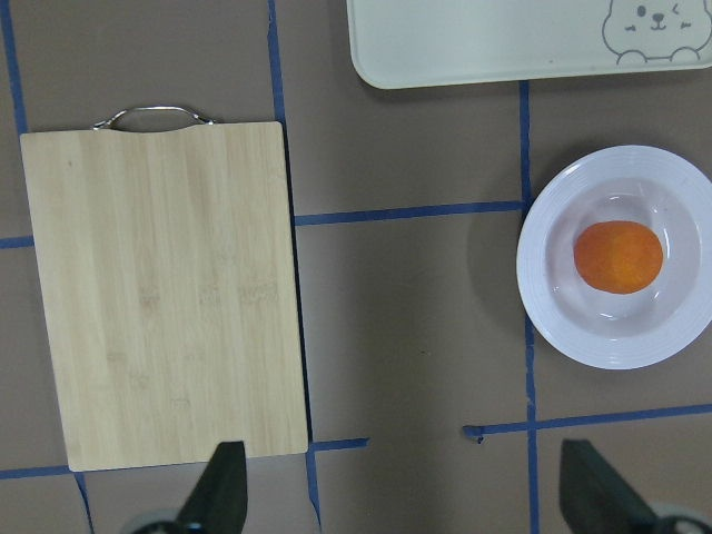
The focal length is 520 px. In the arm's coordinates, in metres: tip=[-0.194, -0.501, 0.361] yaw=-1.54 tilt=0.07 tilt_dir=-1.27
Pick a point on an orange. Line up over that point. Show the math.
Orange: at (616, 253)
Spot straight below the gripper: (349, 292)
Gap right in the picture ≈ 0.241 m
Gap up in the picture ≈ 0.038 m
Picture right, in the arm's axes = (cos(yaw), sin(yaw)) = (cos(-1.54), sin(-1.54)) = (0.031, -1.000)
Picture up, in the arm's axes = (-sin(yaw), cos(yaw)) = (1.000, 0.031)
Move = gap right · picture right + gap up · picture up = 0.241 · (0.031, -1.000) + 0.038 · (1.000, 0.031) = (0.045, -0.240) m
Goal = tip + move = (-0.194, -0.501) + (0.045, -0.240) = (-0.149, -0.741) m
Length of the move = √(0.045² + (-0.240)²) = 0.244 m
Lined up before moving (within 0.02 m)? 0.244 ≥ 0.02, so no
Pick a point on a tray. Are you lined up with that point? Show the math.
Tray: at (408, 43)
Spot straight below the gripper: (349, 292)
Gap right in the picture ≈ 0.062 m
Gap up in the picture ≈ 0.239 m
Picture right, in the arm's axes = (cos(yaw), sin(yaw)) = (cos(-1.54), sin(-1.54)) = (0.031, -1.000)
Picture up, in the arm's axes = (-sin(yaw), cos(yaw)) = (1.000, 0.031)
Move = gap right · picture right + gap up · picture up = 0.062 · (0.031, -1.000) + 0.239 · (1.000, 0.031) = (0.241, -0.055) m
Goal = tip + move = (-0.194, -0.501) + (0.241, -0.055) = (0.047, -0.556) m
Length of the move = √(0.241² + (-0.055)²) = 0.247 m
Lined up (within 0.02 m)? 0.247 ≥ 0.02, so no
